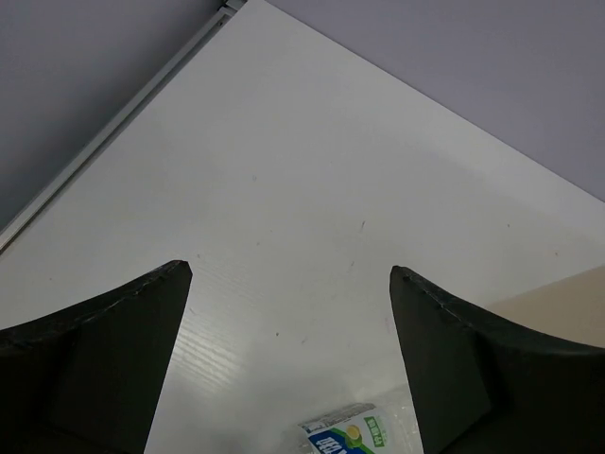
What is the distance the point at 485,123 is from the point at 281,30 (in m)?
0.342

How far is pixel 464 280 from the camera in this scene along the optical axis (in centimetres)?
46.4

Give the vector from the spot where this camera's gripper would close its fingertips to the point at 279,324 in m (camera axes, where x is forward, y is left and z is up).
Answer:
(0.232, 0.018, -0.080)

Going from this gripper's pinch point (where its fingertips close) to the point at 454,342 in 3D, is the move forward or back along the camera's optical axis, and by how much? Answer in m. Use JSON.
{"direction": "back", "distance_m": 0.063}

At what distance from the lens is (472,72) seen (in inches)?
20.37

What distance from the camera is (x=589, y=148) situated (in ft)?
1.745

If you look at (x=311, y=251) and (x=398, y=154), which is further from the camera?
(x=398, y=154)

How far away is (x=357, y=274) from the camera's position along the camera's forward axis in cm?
42.7

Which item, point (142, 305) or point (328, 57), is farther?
point (328, 57)

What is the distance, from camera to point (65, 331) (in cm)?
7.8

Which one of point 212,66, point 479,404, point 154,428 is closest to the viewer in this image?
point 479,404

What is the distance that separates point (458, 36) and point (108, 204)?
1.576 feet

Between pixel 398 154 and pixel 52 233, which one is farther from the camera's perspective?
pixel 398 154

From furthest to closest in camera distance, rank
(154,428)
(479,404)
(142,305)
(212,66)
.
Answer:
(212,66) > (154,428) > (142,305) > (479,404)

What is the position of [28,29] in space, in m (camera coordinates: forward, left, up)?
(0.316, 0.235, 0.172)

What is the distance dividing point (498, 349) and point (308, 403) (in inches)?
13.00

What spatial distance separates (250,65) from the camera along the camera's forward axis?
0.504m

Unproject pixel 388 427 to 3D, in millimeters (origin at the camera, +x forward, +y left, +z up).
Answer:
(312, -72, -167)

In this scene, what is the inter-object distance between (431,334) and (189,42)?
53.7 cm

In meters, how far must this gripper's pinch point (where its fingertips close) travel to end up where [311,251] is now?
0.274

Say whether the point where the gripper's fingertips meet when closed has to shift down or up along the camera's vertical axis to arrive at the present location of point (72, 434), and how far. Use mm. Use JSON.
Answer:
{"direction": "down", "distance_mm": 27}

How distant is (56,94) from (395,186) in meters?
0.402

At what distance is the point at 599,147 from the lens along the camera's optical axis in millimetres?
524

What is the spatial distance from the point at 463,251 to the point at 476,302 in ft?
0.219

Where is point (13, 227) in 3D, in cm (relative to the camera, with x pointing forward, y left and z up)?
(35.6, 28.0, 0.3)

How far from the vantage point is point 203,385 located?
1.124 feet

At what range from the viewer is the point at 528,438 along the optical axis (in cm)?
6.2
